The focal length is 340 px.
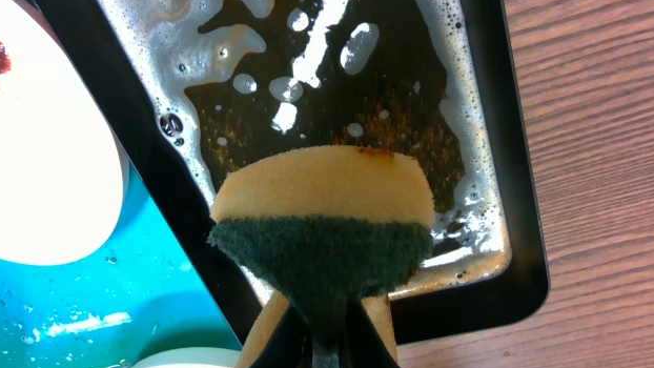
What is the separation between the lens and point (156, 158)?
193mm

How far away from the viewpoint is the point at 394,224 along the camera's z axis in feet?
0.254

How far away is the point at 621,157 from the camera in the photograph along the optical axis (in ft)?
0.622

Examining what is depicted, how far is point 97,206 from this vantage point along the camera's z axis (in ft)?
0.704

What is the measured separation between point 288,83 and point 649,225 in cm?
22.8

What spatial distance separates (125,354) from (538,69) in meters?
0.370

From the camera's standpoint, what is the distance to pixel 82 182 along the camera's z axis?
0.697 ft

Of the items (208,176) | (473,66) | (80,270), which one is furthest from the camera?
(80,270)

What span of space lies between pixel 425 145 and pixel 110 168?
185 millimetres

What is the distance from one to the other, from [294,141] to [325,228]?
0.129 meters

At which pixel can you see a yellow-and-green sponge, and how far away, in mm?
(322,221), 75 mm

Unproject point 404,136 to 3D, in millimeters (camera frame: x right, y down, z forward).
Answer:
(43, -27, 192)

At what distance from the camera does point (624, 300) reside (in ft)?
0.739

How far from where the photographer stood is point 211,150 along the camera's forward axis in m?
0.204

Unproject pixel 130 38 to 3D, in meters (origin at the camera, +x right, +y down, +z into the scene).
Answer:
(-0.106, -0.079, 0.183)

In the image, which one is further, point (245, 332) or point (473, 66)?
point (245, 332)

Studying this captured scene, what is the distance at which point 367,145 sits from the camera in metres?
0.196

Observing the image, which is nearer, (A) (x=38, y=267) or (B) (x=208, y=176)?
(B) (x=208, y=176)

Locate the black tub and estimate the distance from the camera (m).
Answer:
(485, 271), 0.219 m
